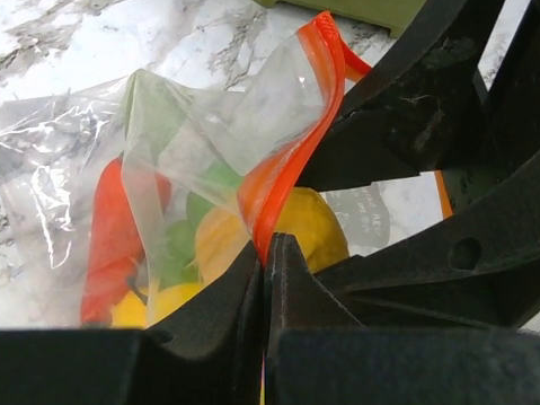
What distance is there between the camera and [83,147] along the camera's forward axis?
0.378 meters

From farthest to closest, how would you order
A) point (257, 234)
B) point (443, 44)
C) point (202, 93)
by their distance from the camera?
1. point (202, 93)
2. point (443, 44)
3. point (257, 234)

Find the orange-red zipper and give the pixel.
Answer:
(297, 148)

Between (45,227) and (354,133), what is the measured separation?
0.854 ft

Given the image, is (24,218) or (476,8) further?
(24,218)

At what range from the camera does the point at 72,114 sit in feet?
1.265

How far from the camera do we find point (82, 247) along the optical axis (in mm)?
352

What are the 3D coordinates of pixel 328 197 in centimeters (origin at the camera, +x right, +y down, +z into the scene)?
(5.1, -0.4, 41.8)

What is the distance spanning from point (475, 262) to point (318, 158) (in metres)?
0.076

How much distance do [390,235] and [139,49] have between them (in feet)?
0.889

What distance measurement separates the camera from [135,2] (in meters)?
0.440

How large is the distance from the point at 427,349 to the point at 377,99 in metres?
0.140

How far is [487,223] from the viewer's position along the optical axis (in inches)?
4.59

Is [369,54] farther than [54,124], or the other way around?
[369,54]

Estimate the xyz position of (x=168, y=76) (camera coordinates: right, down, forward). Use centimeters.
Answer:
(-8.7, -10.9, 42.0)

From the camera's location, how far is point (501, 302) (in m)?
0.144

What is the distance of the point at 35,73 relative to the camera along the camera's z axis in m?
0.390

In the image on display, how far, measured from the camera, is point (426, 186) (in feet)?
1.481
